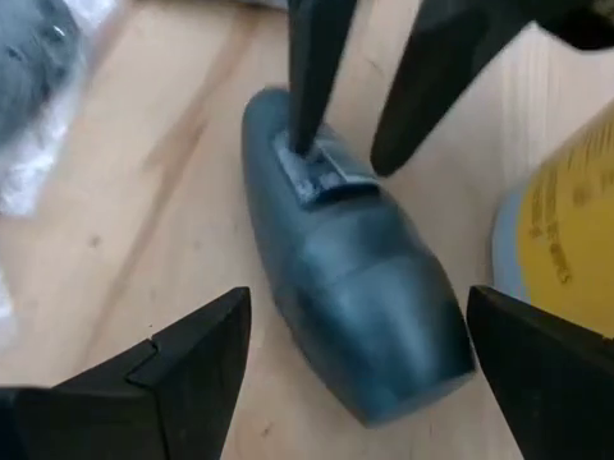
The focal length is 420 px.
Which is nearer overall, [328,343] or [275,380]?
[328,343]

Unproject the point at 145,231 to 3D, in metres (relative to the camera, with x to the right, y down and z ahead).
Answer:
(-0.054, 0.001, 0.140)

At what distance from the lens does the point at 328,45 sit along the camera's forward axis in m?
0.104

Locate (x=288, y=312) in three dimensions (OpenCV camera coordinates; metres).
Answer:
(-0.005, 0.022, 0.113)

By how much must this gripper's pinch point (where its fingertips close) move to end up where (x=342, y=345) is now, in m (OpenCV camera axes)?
(-0.005, 0.009, -0.010)

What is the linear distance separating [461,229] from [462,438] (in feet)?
0.242

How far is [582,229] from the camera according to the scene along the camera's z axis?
0.108m

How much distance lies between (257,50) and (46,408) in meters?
0.172

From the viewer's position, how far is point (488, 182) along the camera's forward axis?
0.170 metres

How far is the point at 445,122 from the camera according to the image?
0.181m

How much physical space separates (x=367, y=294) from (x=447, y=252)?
67 millimetres

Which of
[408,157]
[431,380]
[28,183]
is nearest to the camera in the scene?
[431,380]

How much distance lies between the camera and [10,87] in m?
0.146

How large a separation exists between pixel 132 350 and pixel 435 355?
0.064 meters

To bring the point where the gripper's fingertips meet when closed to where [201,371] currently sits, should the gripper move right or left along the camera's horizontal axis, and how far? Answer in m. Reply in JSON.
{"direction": "left", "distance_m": 0.032}

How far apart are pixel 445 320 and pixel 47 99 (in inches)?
6.04

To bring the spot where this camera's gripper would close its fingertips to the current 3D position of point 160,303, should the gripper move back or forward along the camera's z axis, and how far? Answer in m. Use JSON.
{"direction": "forward", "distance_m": 0.023}

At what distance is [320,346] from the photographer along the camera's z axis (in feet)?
0.341

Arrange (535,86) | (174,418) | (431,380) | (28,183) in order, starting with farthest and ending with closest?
(535,86)
(28,183)
(431,380)
(174,418)

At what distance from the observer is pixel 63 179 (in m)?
0.143

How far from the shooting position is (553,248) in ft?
0.388

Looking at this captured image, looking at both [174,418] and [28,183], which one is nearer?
[174,418]

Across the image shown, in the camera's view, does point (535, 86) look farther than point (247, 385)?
Yes

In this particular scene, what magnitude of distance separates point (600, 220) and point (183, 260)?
0.121 meters

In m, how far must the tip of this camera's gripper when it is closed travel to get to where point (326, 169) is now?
0.038

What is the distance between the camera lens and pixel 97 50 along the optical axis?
0.167 meters

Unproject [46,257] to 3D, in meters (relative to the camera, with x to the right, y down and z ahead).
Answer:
(-0.082, 0.009, 0.132)
